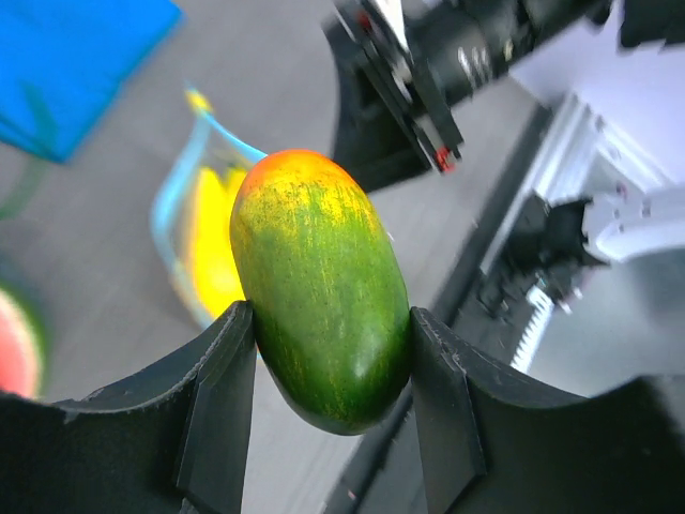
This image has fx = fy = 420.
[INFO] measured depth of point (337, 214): 13.0 cm
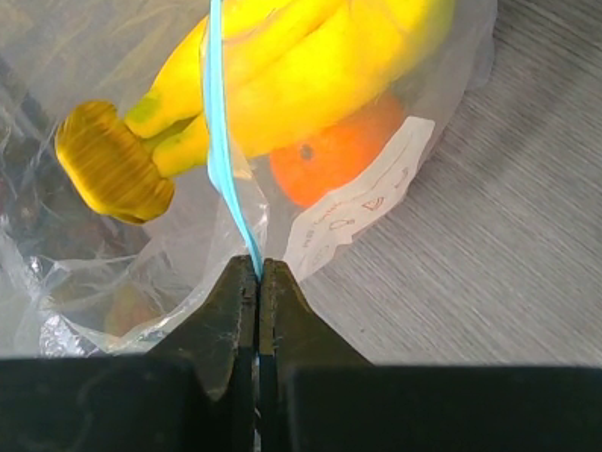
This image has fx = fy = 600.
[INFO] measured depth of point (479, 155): 31.2 cm
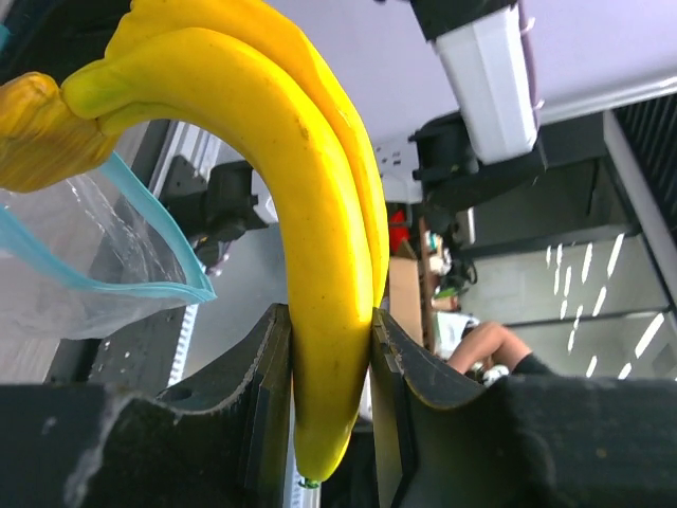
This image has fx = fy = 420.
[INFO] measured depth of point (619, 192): 343.2 cm
